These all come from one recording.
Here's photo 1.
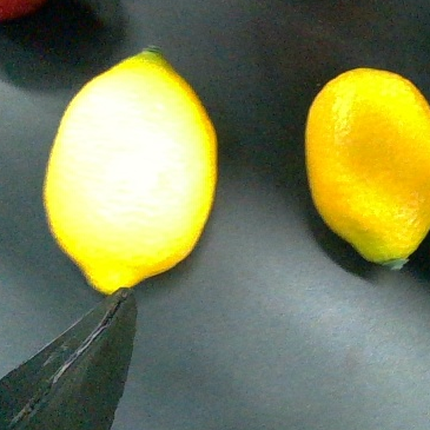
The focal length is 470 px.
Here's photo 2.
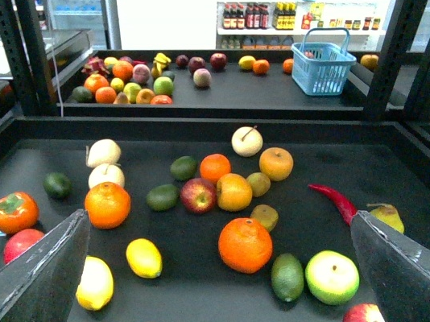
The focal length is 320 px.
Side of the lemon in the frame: left.
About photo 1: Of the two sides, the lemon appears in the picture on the left.
